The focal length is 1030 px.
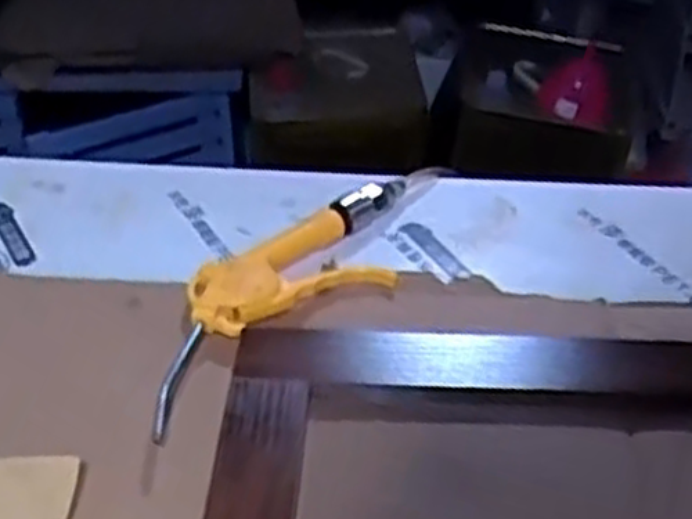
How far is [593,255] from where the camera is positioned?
718 mm

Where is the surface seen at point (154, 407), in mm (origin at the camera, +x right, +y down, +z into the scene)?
(-107, 83, 580)

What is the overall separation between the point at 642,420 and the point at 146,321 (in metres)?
0.302

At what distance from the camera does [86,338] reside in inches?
24.99

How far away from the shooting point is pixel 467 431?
22.52 inches

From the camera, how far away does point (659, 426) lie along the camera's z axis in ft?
1.889

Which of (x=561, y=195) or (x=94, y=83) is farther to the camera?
(x=94, y=83)

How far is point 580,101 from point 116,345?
998 mm

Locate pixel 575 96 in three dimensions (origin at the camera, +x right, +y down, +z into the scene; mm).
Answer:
(326, -232, 1457)

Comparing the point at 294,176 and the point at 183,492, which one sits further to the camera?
the point at 294,176

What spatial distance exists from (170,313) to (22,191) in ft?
0.653

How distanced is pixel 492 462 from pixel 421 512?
53mm

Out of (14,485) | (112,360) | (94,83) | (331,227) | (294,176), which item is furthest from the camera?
(94,83)

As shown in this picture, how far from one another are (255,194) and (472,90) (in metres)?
0.732

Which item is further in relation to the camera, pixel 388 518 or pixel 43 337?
pixel 43 337

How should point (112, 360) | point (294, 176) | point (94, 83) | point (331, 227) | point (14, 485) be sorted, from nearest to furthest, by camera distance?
point (14, 485)
point (112, 360)
point (331, 227)
point (294, 176)
point (94, 83)

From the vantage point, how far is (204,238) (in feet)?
2.440

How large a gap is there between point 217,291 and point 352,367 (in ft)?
0.325

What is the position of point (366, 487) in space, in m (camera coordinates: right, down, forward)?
(0.011, 0.120, 0.543)

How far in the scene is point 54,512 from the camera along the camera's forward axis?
1.704 ft

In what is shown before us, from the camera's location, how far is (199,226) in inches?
29.79

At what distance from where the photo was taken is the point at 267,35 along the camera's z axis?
1522mm

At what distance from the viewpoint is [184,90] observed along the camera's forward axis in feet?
4.858
